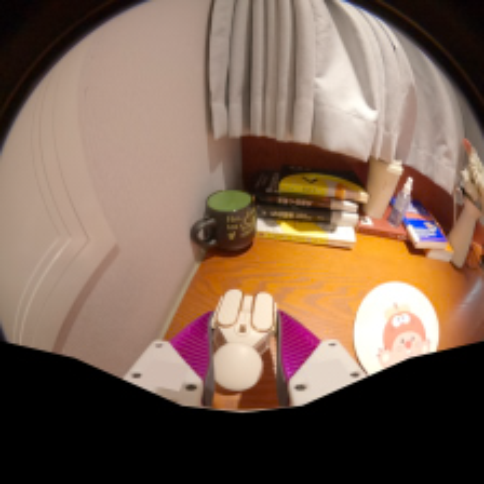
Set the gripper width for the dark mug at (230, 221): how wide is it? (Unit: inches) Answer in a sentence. The span of the dark mug at (230, 221) from edge to edge is 3.6 in.
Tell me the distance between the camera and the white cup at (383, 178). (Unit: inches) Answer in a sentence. The white cup at (383, 178) lies at roughly 12.3 in from the camera.
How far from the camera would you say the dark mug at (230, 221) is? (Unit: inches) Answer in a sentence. Measured from the camera, the dark mug at (230, 221) is 11.6 in away.
